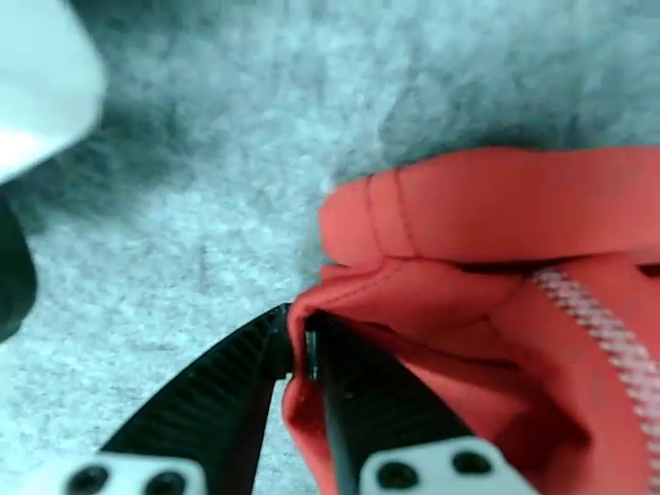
1. How far away from the viewer does the point at (134, 119) sit? Use centimetres.
10.0 centimetres or so.
2. How far away from the viewer does the point at (264, 307) sit? Use centimetres.
13.6 centimetres or so.
3. How far away from the viewer does the point at (221, 195) sit? Use centimetres.
11.2 centimetres or so.
4. How far away from the viewer does the point at (442, 68) sit? Use centimetres.
9.1 centimetres or so.
5. How far away from the viewer does the point at (343, 72) sit? Use centimetres.
9.2 centimetres or so.
6. How far away from the viewer does the point at (369, 309) sit? Use centimetres.
11.6 centimetres or so.
